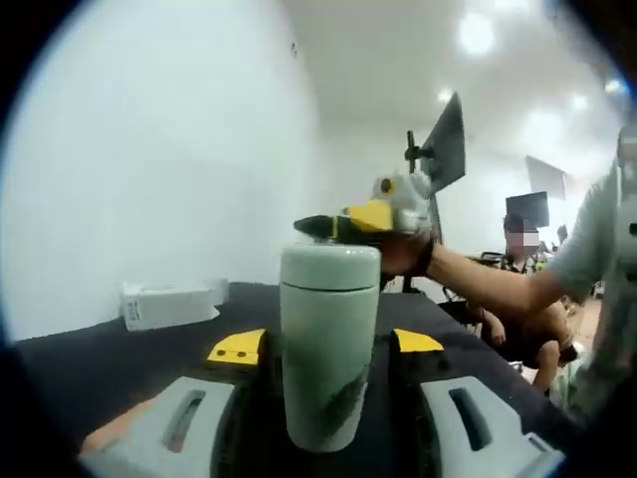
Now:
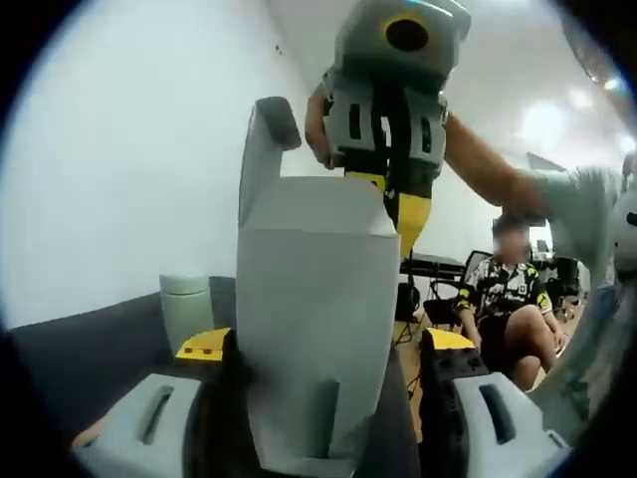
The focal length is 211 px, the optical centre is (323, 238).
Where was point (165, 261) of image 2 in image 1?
[181, 262]
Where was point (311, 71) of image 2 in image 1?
[320, 72]
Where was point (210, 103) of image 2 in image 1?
[235, 86]
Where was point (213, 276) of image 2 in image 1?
[235, 282]
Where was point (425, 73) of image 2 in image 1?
moved
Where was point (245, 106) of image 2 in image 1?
[265, 97]
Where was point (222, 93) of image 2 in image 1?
[246, 79]
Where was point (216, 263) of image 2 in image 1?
[235, 267]
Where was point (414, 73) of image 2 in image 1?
moved
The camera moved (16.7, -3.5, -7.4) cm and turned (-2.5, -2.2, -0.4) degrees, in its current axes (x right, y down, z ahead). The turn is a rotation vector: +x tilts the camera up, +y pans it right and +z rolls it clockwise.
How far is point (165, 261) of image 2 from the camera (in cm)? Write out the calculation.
In image 1: (181, 262)
Lens distortion: too large to triangulate
Estimated depth: about 55.3 cm
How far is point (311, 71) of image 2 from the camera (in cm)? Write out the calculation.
In image 1: (320, 72)
Lens distortion: too large to triangulate
Estimated depth: about 159.2 cm
